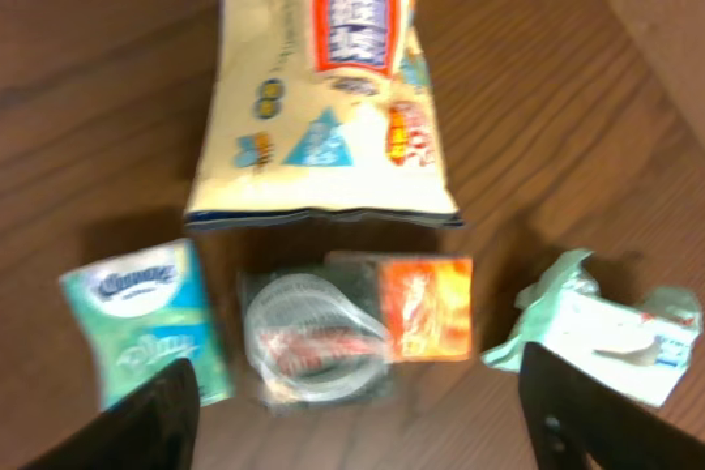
**If the gripper were to line up with the snack bag near <323, 144>, would it shift left or right?
(A) right (B) left**
(B) left

**If the gripper were to line up with the teal packet near <135, 294>, would it shift left or right?
(A) left (B) right**
(A) left

**Operator here: in the gripper camera, should I jog up or down to aim at the snack bag near <323, 144>?
(A) down (B) up**
(B) up

**Give me the range from the camera to the snack bag near <323, 144>.
(A) 10 centimetres (B) 5 centimetres (C) 19 centimetres (D) 3 centimetres**
(C) 19 centimetres

